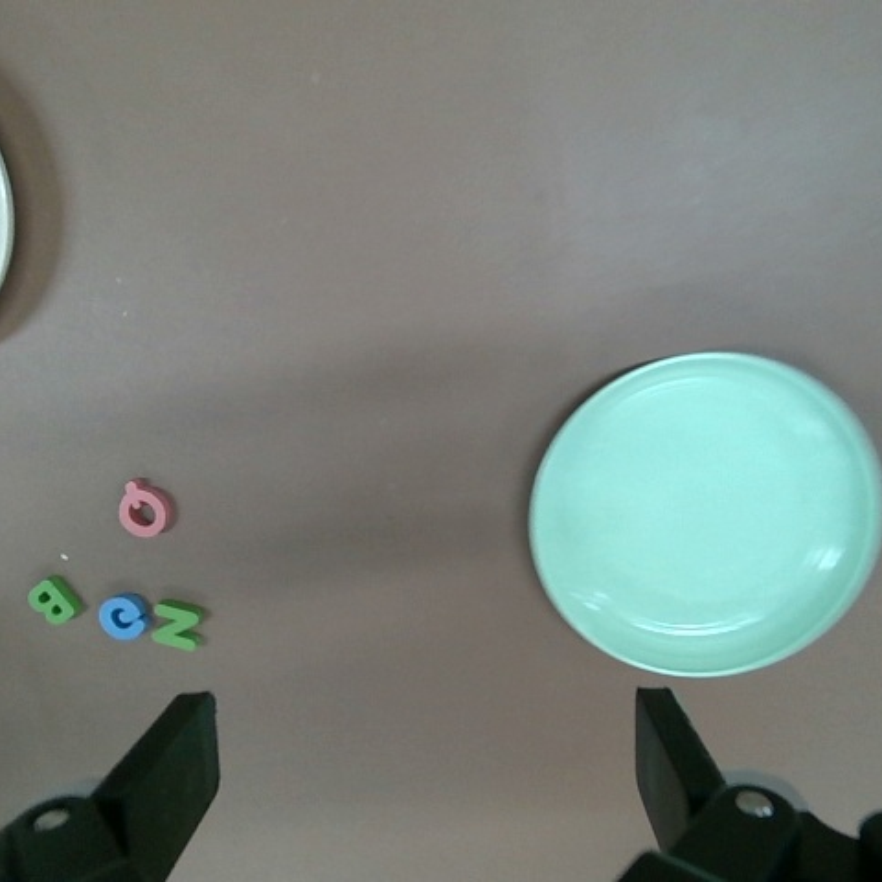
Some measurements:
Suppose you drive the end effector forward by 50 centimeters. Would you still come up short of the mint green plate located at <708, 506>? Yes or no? no
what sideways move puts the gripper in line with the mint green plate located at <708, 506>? 0.156 meters right to line up with the mint green plate located at <708, 506>.
